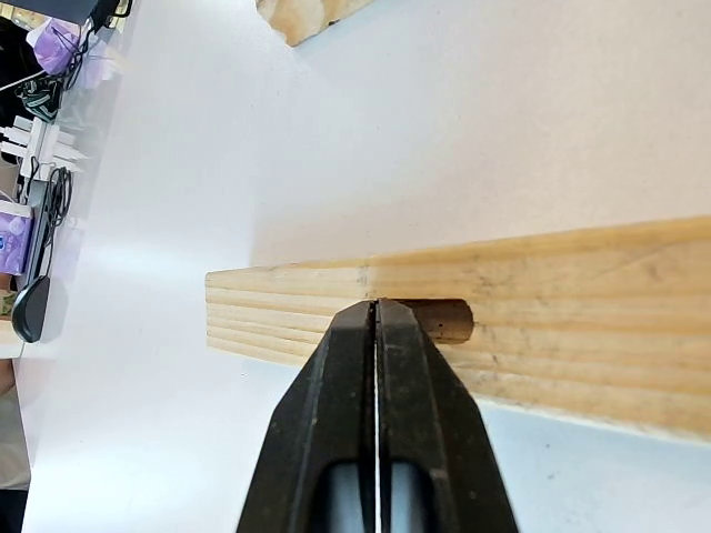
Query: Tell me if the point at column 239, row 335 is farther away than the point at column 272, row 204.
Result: No.
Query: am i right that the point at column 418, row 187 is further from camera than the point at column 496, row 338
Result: Yes.
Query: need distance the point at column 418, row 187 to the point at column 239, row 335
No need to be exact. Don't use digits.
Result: Ten centimetres.
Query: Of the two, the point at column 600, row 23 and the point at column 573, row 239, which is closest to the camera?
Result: The point at column 573, row 239.
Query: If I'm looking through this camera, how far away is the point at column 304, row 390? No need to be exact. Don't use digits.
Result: Seven centimetres.
